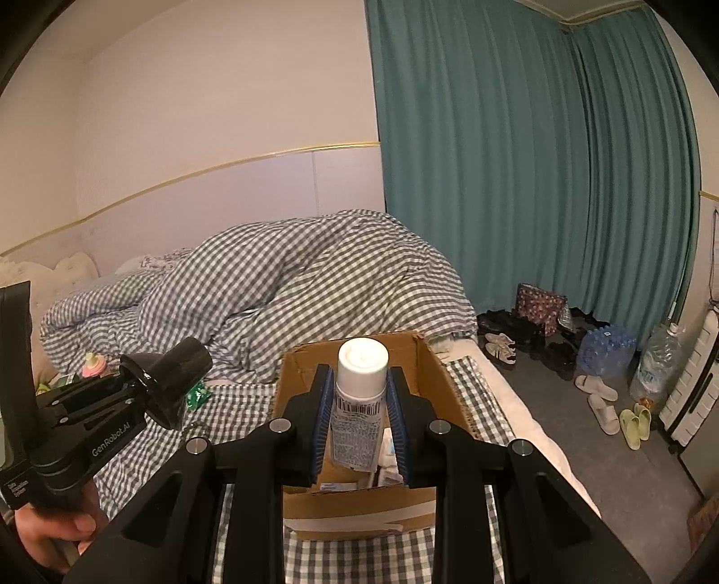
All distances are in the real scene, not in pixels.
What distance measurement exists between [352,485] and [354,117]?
1.410 m

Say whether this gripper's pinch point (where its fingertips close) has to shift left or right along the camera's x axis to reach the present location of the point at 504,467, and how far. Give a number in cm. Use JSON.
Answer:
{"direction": "right", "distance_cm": 3.9}

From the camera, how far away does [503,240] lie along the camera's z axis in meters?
1.538

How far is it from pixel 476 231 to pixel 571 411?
3.730ft

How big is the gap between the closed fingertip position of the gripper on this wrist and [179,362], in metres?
0.108

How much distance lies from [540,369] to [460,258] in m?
0.809

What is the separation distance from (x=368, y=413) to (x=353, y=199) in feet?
4.307

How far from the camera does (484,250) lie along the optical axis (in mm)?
1562

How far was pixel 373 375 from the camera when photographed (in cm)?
10.6

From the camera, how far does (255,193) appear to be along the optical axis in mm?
1247

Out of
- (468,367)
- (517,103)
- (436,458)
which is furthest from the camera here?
(517,103)

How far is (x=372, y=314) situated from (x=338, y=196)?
91.3 centimetres

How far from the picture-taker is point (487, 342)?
1.538 m

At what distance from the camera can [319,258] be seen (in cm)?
61.9

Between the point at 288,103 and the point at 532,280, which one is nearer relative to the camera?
the point at 288,103

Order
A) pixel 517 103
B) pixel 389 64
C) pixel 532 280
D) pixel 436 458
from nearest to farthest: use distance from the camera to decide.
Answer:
pixel 436 458 < pixel 389 64 < pixel 517 103 < pixel 532 280

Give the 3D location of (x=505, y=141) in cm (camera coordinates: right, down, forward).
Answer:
(85.4, -93.5, 125.8)

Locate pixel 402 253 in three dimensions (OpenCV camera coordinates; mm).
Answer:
(100, -112, 637)

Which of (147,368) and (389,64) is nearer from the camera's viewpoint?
(147,368)

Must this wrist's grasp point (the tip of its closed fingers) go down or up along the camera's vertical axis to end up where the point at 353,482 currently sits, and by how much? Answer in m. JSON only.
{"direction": "down", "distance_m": 0.229}

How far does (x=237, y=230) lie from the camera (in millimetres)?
601

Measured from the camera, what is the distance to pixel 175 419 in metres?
0.131

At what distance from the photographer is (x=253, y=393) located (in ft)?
1.830

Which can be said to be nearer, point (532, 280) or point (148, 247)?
point (148, 247)

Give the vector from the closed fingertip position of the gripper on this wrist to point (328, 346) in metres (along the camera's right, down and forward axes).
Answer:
(-0.052, 0.037, 0.320)

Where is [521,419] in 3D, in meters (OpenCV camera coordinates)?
(0.281, 0.206, 0.392)

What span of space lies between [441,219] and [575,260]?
1164mm
